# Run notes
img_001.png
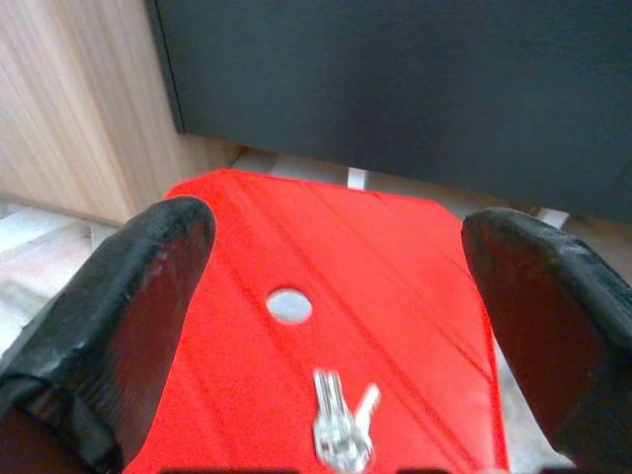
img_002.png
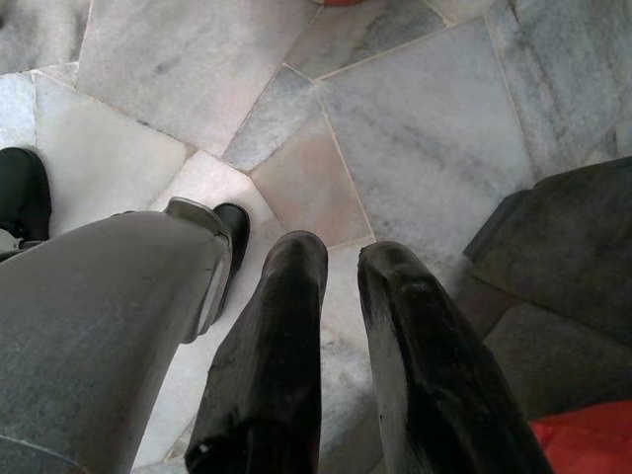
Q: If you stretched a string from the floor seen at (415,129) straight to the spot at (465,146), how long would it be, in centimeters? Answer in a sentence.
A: Measured point to point, the floor seen at (415,129) and the spot at (465,146) are 9.1 cm apart.
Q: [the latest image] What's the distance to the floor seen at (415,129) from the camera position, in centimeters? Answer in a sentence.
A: Along the camera's viewing axis, the floor seen at (415,129) is 63.1 cm out.
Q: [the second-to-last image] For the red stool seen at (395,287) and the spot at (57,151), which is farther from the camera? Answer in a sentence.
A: Of the red stool seen at (395,287) and the spot at (57,151), the more remote from the camera is the spot at (57,151).
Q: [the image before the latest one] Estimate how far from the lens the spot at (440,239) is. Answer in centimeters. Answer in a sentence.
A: Seen from the camera, the spot at (440,239) lies at a depth of 29.0 cm.
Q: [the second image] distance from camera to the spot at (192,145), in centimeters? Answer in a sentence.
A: The range from the camera to the spot at (192,145) is 60.1 cm.
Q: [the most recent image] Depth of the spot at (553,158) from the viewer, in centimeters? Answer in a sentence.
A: Measured from the camera, the spot at (553,158) is 66.8 cm away.
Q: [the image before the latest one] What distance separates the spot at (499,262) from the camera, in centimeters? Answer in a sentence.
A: By my estimate, the spot at (499,262) is 8.5 cm from the camera.
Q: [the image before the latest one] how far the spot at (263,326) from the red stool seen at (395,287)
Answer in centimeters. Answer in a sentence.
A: The straight-line distance between the spot at (263,326) and the red stool seen at (395,287) is 8.8 cm.
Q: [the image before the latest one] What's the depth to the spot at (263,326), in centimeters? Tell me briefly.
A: The spot at (263,326) sits 23.2 cm from the camera.
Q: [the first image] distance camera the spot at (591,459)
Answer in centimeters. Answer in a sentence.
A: The camera is separated from the spot at (591,459) by 6.2 cm.
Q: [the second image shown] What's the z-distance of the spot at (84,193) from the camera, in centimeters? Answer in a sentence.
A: Seen from the camera, the spot at (84,193) lies at a depth of 58.8 cm.
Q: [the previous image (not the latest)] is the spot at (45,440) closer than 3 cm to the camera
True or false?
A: false
